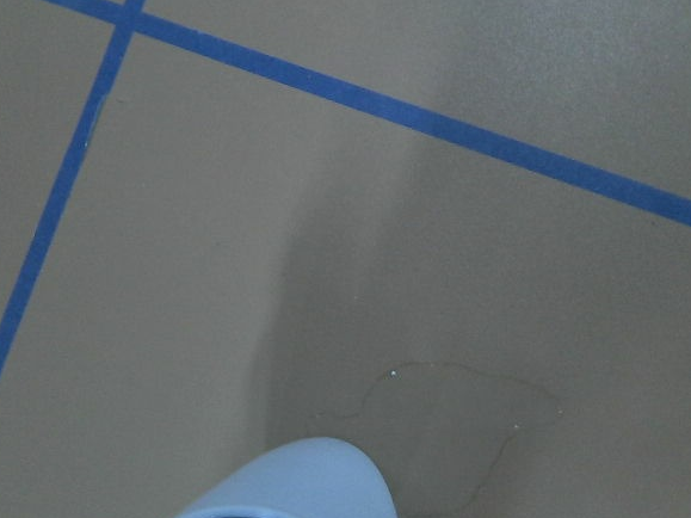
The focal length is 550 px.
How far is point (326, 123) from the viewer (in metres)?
0.247

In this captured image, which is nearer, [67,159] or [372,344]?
[372,344]

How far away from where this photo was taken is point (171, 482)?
10.04 inches

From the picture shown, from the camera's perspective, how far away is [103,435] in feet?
0.854

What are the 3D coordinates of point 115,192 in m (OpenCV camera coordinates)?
(-0.109, -0.031, 0.261)

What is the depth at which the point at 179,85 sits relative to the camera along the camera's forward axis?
257 millimetres

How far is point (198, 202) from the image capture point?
0.255 metres

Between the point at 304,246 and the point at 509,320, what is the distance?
9.4 centimetres

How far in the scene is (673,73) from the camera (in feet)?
0.741

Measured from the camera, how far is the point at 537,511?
9.12 inches

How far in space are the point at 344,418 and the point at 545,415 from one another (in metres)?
0.086

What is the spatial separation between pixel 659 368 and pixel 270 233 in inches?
6.85

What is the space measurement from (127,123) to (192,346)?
0.110 m

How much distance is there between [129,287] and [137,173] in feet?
0.176

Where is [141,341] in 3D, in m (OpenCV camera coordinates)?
(-0.096, 0.039, 0.258)

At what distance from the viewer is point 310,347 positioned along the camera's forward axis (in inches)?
9.70

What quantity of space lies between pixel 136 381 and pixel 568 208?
0.209 m

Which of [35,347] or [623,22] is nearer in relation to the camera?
[623,22]

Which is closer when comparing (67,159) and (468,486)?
(468,486)

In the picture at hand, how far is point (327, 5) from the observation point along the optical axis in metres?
0.248

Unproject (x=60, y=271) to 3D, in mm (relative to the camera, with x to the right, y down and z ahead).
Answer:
(-137, 6, 264)
